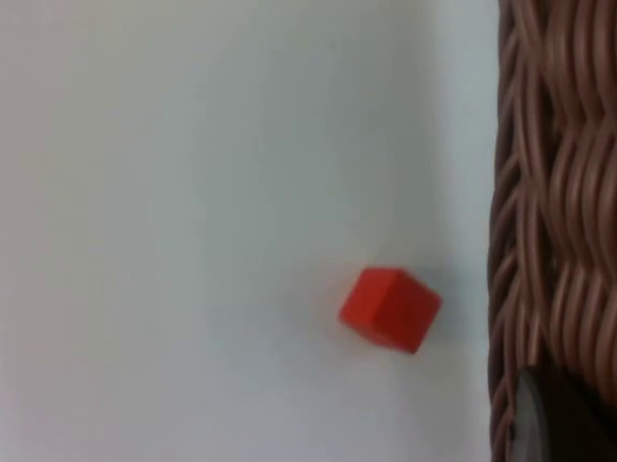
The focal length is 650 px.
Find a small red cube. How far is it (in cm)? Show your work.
Location: (390, 309)
Edges: (353, 285), (428, 329)
Size in the image = √((428 - 353)² + (329 - 285)²) = 87 px
Actual size ≈ 4.3 cm
Depth = focal length × actual size / size in the image = 650 × 4.3 / 87 = 32.1 cm
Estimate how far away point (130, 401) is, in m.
0.27
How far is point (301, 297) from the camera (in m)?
0.31
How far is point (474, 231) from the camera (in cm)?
36.5
